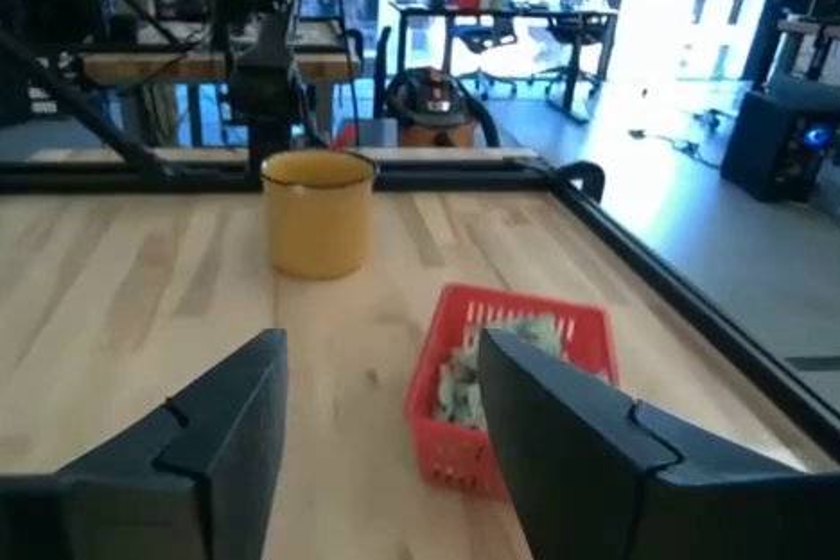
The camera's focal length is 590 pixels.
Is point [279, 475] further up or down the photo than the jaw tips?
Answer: Down
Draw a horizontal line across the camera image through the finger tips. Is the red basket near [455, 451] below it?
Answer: Yes
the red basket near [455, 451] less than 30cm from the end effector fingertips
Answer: Yes
